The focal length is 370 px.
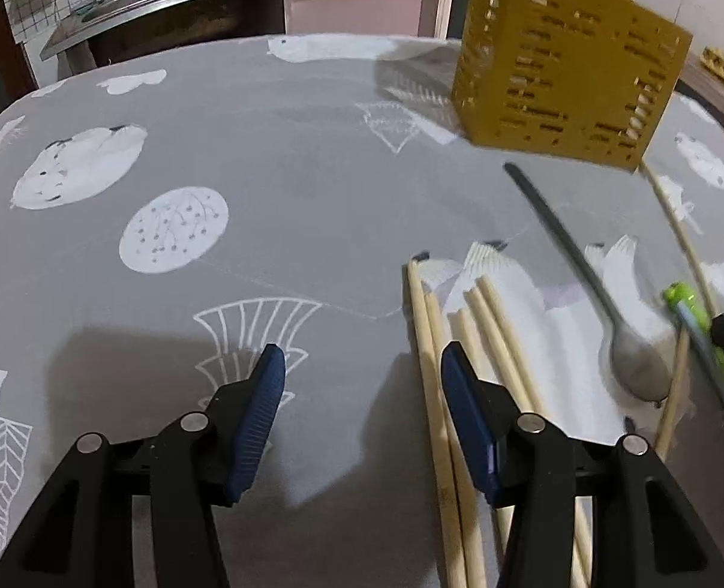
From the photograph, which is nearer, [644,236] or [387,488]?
[387,488]

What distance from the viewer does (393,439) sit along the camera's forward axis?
0.125 m

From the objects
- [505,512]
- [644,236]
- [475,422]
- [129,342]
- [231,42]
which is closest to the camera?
[475,422]

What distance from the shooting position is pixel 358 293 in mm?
158

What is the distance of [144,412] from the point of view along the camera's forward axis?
0.121 m

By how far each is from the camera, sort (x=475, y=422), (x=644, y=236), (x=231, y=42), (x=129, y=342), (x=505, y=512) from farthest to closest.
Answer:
(x=231, y=42) > (x=644, y=236) > (x=129, y=342) > (x=505, y=512) > (x=475, y=422)

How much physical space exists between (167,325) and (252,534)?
9.1 centimetres

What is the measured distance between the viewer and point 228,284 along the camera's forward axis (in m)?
0.155

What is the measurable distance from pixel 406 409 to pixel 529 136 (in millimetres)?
195

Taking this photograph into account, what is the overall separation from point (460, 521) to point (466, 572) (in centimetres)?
2.0

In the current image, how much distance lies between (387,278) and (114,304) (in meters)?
0.128

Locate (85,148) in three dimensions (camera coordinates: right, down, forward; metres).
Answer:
(-0.209, -0.104, 0.205)

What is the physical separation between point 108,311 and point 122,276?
0.019 m

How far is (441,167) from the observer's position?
0.205 metres

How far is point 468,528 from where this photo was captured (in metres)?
0.105

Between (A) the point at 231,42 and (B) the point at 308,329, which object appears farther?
(A) the point at 231,42

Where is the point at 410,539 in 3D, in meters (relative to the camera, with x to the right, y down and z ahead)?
(0.016, 0.084, 0.105)

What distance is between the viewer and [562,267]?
0.170 meters

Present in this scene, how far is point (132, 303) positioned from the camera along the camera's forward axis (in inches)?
5.74

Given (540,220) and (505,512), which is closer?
(505,512)

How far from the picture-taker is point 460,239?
177 mm

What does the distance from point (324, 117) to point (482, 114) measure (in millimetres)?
104

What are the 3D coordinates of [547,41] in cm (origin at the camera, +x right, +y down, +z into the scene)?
(10.9, -14.3, 15.7)
